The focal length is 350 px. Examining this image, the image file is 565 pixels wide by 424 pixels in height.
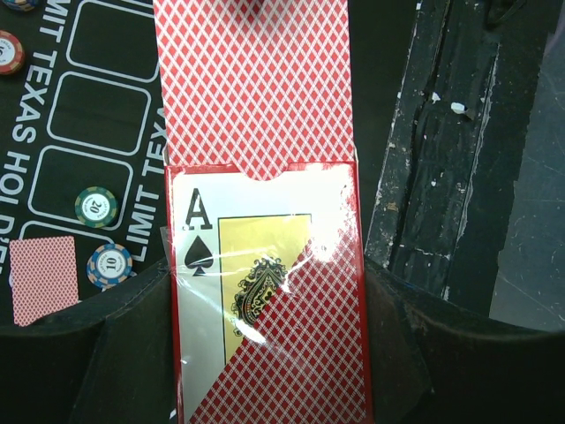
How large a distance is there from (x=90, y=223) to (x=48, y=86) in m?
0.150

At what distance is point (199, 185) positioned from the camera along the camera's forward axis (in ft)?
0.358

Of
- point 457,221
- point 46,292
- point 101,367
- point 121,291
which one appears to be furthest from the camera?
point 457,221

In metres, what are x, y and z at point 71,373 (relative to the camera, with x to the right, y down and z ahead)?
(-0.037, 0.028, 0.061)

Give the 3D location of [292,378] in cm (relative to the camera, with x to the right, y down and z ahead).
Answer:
(0.5, 5.3, 11.1)

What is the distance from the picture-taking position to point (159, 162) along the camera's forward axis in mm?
357

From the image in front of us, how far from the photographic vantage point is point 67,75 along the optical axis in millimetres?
352

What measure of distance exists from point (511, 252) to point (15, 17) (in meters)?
0.587

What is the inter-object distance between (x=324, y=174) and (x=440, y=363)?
66 mm

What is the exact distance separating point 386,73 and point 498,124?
0.465 ft

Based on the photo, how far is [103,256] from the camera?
338mm

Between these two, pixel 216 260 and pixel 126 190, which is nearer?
pixel 216 260

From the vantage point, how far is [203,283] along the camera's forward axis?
0.109 meters

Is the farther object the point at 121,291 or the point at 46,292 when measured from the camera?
the point at 46,292

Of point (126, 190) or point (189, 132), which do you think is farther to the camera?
point (126, 190)

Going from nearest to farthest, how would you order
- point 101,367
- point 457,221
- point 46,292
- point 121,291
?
point 101,367 < point 121,291 < point 46,292 < point 457,221

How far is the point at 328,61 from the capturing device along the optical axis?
0.376 feet

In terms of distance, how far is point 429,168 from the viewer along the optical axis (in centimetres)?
38.5

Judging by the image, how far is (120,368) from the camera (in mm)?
76

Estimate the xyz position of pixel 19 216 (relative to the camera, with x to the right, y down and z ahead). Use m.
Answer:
(-0.259, 0.002, 0.345)

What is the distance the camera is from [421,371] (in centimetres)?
7.2

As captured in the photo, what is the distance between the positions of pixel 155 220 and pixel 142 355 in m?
0.284

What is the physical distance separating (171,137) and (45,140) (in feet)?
1.043
